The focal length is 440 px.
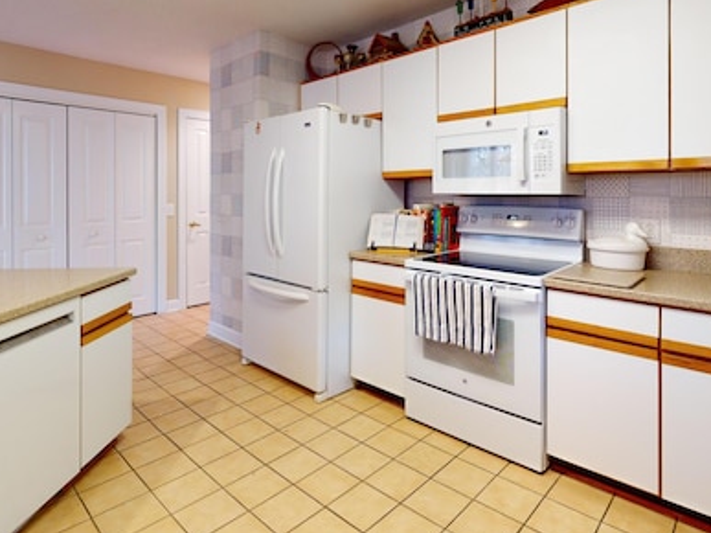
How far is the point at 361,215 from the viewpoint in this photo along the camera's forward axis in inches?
112

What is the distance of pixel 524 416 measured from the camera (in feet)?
6.46

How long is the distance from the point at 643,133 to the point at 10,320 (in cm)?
247

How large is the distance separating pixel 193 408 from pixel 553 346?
2.01m

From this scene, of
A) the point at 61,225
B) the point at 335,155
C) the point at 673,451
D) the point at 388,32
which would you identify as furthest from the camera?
the point at 61,225

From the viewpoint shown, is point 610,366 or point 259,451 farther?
point 259,451

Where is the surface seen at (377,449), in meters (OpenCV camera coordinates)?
(0.12, 0.88, 2.21)

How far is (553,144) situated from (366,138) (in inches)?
47.7

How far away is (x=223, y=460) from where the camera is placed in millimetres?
2154

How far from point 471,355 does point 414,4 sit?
7.45 ft

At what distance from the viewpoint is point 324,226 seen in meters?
2.64

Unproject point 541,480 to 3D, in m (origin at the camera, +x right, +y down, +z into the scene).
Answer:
(0.80, 0.91, 1.90)

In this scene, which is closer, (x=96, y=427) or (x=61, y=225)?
(x=96, y=427)

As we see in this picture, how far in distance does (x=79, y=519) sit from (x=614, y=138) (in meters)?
2.64

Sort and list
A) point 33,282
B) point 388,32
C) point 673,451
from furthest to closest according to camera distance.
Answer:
point 388,32, point 33,282, point 673,451

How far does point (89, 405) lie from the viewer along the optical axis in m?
1.95

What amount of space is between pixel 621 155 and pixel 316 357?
1.94 m

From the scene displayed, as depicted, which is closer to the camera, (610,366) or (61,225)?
(610,366)

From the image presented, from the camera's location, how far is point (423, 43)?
276 centimetres

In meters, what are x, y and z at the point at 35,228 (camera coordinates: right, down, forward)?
(-2.79, -0.35, 4.09)

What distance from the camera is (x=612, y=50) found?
1.83 metres

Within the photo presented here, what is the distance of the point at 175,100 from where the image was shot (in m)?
4.77

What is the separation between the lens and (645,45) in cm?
174
